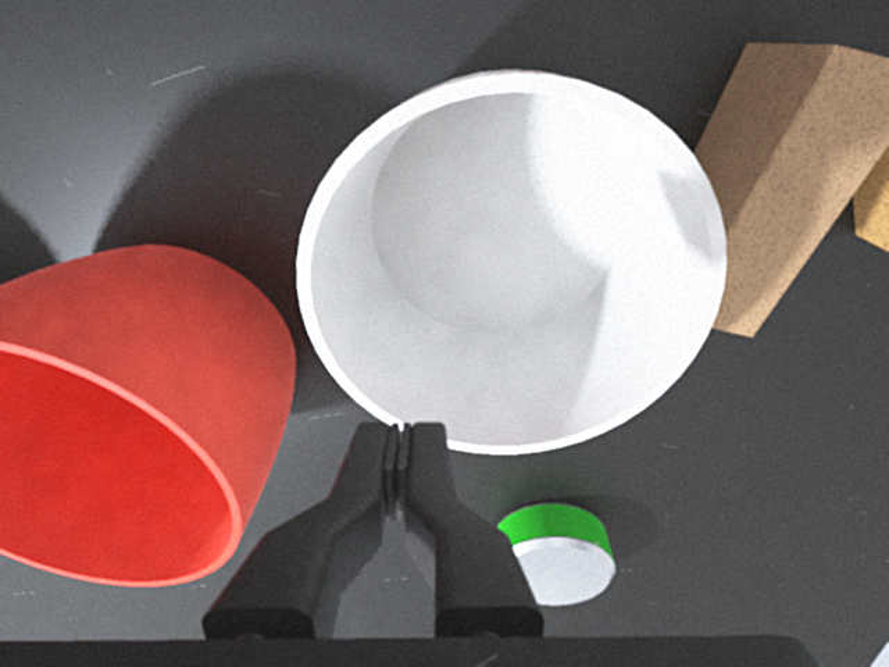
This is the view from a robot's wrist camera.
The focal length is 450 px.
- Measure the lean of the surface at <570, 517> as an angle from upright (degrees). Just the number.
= 0
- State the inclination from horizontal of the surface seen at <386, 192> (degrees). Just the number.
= 0
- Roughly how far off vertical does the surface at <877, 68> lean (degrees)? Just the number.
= 90
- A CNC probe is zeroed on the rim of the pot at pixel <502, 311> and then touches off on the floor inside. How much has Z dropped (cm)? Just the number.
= 7.6
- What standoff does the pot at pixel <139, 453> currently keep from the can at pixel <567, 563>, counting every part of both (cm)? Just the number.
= 17.6
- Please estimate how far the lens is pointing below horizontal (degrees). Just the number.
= 57
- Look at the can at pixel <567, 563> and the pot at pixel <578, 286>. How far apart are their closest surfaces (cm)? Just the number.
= 14.7
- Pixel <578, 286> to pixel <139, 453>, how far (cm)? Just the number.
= 27.8
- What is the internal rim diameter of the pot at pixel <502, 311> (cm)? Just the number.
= 13.0
